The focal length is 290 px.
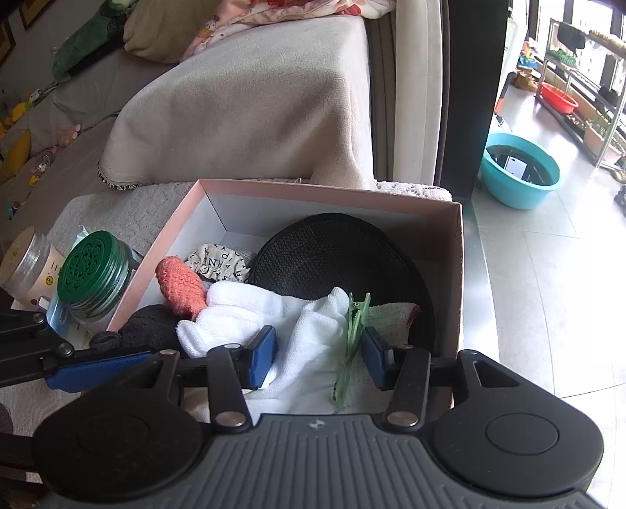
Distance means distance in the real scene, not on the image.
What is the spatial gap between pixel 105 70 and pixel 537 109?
2566 millimetres

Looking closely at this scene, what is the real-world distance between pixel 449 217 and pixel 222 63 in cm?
24.6

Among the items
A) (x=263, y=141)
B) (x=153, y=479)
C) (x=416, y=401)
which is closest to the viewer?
(x=153, y=479)

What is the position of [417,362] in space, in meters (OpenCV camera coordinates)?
(0.031, 0.030, 0.082)

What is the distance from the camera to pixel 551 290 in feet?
2.388

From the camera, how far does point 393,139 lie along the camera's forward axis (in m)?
0.588

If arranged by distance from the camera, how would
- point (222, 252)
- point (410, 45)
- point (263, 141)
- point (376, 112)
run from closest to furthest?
point (222, 252) → point (263, 141) → point (410, 45) → point (376, 112)

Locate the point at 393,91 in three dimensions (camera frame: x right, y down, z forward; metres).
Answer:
(0.154, -0.347, 0.495)

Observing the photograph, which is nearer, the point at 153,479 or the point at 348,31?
the point at 153,479

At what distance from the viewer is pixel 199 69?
0.224 metres

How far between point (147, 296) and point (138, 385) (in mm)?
131

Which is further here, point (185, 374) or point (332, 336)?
point (332, 336)

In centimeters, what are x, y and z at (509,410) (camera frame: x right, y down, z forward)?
(4.6, 3.5, 5.2)

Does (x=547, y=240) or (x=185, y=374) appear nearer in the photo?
(x=185, y=374)

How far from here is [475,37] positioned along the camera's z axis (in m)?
0.474

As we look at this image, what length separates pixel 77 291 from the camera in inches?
5.99

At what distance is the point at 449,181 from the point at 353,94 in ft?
2.677

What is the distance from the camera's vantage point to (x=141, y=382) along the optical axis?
0.224 feet

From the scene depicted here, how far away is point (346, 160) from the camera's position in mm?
229

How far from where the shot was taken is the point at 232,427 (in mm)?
53

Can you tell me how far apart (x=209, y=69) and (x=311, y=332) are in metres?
0.253

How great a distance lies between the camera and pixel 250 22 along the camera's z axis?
0.338 meters

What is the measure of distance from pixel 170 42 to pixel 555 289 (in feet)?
4.724
